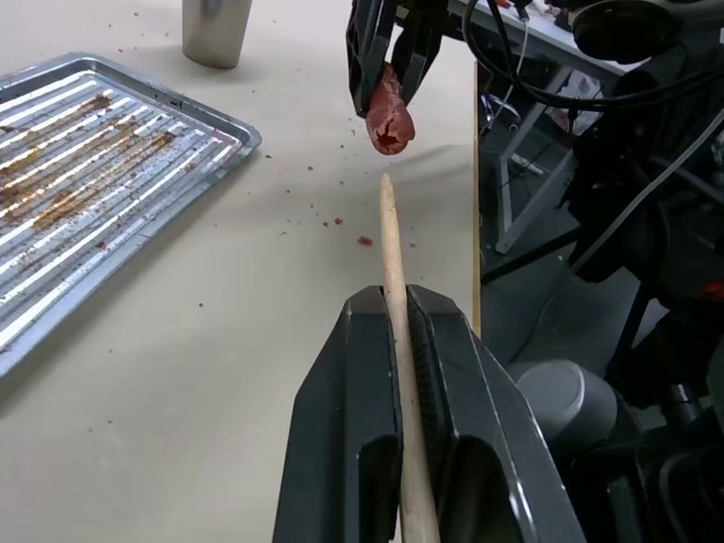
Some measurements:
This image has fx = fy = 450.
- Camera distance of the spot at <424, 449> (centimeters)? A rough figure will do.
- 7 centimetres
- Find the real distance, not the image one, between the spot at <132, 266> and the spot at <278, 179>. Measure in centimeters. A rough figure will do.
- 12 centimetres
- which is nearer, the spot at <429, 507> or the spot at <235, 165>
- The spot at <429, 507>
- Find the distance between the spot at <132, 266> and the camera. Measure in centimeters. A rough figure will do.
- 21 centimetres
